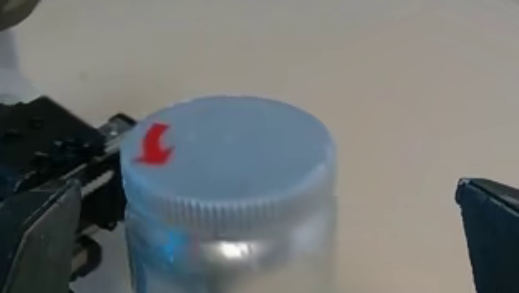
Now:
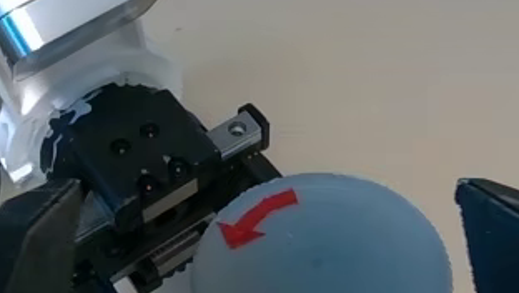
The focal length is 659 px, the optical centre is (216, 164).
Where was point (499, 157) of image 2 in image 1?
[393, 180]
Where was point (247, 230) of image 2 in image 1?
moved
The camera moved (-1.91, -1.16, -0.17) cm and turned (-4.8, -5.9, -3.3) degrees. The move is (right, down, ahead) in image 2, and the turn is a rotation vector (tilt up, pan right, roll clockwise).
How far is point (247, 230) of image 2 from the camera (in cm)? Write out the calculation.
In image 1: it moved, so can't triangulate
Depth ≈ 14.4 cm
